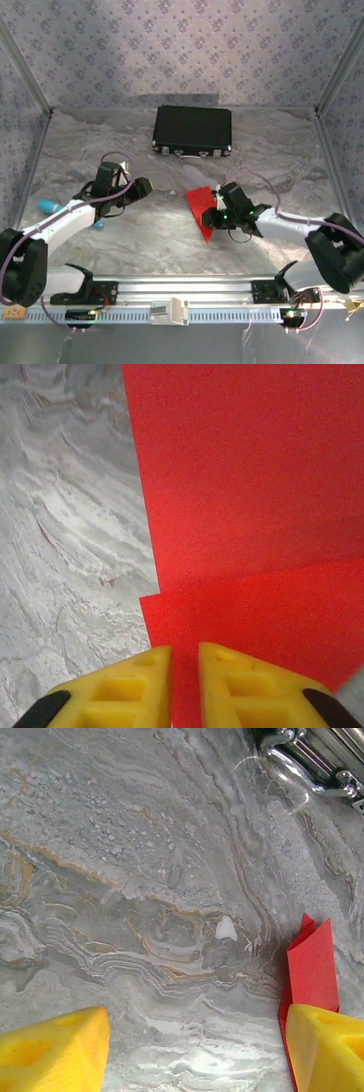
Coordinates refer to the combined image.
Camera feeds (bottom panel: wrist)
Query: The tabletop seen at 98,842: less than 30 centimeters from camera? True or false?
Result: True
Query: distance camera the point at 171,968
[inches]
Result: Somewhere near 7.5 inches.
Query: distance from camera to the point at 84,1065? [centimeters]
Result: It's about 7.5 centimeters away.
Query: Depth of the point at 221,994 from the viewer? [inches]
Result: Looks like 8.4 inches.
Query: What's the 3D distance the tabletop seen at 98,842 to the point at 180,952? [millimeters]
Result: Around 84 millimeters.
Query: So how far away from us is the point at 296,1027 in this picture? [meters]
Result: Depth: 0.084 meters.
